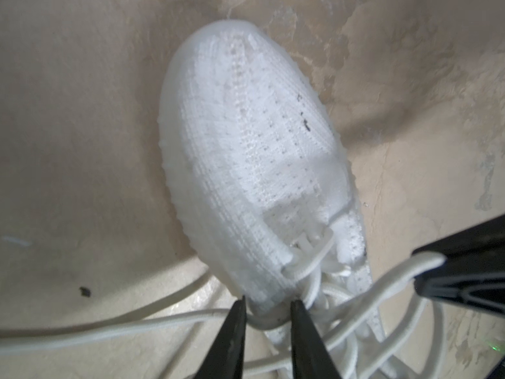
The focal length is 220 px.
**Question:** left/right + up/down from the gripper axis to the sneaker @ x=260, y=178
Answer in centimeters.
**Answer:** 0.2 centimeters to the left; 4.9 centimeters up

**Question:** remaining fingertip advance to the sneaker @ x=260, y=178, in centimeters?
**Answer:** 2.6 centimeters

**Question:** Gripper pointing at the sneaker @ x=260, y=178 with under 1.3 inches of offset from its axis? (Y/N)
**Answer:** N

